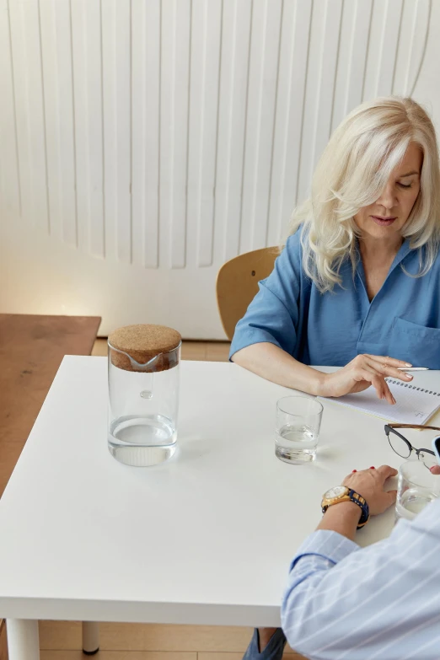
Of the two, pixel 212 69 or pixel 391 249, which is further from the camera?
pixel 212 69

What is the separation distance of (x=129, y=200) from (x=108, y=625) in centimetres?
192

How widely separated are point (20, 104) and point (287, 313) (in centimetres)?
193

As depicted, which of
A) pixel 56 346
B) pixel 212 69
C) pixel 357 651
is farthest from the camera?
pixel 212 69

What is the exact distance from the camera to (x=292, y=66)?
9.66ft

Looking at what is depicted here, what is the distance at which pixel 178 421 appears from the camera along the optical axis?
1.26 meters

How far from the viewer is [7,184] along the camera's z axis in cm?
314

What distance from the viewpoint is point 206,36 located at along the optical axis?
2.89 metres

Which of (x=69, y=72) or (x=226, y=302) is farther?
(x=69, y=72)

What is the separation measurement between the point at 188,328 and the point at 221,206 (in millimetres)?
614

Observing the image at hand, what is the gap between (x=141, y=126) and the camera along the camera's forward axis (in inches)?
119

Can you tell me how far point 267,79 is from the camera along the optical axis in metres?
2.96

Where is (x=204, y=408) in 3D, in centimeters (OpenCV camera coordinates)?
(-3, 15, 131)

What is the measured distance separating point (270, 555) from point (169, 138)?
95.6 inches

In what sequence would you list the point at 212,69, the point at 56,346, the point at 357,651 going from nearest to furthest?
the point at 357,651 < the point at 56,346 < the point at 212,69

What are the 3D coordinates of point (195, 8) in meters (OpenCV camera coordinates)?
(-0.10, -1.31, 2.85)

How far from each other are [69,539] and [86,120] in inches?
95.6

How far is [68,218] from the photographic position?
3164mm

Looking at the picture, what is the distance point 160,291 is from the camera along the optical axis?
3283mm

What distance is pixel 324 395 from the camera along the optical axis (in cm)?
138

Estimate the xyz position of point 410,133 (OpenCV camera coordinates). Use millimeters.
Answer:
(423, -437, 1550)

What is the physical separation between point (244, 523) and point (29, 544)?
0.94ft

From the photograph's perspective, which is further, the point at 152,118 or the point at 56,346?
the point at 152,118
